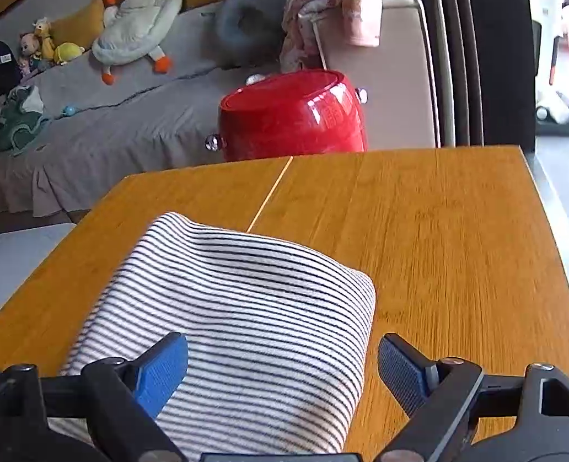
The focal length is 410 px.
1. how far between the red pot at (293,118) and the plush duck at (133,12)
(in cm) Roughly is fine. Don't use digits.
One hundred thirty-nine centimetres.
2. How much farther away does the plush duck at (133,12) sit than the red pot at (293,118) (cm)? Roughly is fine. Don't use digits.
Ninety-three centimetres.
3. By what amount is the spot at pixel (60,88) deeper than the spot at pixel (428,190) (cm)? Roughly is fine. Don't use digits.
One hundred forty-five centimetres.
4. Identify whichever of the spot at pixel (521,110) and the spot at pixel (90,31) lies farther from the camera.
The spot at pixel (90,31).
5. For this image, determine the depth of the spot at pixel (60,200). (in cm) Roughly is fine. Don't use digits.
One hundred thirty-five centimetres.
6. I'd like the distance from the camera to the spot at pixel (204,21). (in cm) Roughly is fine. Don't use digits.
One hundred forty-six centimetres.
